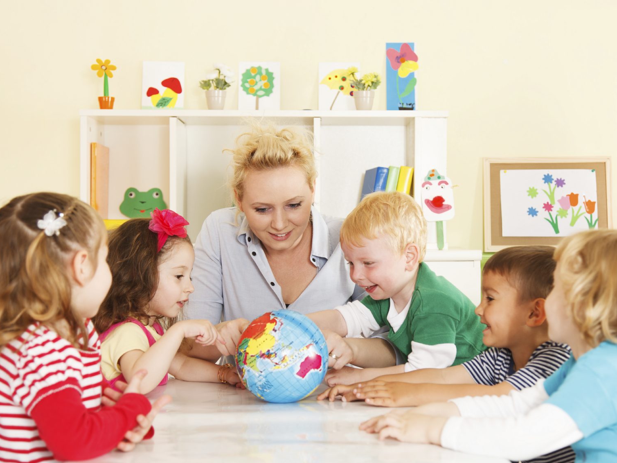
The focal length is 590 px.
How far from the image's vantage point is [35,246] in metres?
1.04

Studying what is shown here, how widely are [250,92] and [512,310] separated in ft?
7.23

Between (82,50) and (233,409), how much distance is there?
2.72 meters

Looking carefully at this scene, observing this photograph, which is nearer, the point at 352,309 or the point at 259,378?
the point at 259,378

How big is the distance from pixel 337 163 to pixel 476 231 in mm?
908

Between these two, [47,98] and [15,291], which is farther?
[47,98]

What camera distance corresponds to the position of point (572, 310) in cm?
109

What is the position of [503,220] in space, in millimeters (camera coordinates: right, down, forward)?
(1129, -62, 3418)

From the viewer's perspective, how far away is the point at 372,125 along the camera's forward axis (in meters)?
3.39

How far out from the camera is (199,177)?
3430 mm

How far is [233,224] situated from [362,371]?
83 cm

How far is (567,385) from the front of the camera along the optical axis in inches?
40.0

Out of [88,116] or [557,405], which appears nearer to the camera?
[557,405]

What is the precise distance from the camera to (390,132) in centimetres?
341

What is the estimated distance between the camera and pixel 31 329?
3.43 feet

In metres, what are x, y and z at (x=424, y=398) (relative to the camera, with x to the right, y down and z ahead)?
(0.26, 0.37, 1.32)

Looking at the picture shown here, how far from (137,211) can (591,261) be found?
2.75 m

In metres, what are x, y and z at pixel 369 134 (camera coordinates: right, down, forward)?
(0.35, -0.56, 3.41)

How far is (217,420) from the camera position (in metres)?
1.24

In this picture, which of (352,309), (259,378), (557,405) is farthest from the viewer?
(352,309)

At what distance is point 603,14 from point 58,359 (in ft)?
11.5

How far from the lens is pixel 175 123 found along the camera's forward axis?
3.15 m

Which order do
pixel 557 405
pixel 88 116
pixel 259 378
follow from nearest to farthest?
1. pixel 557 405
2. pixel 259 378
3. pixel 88 116
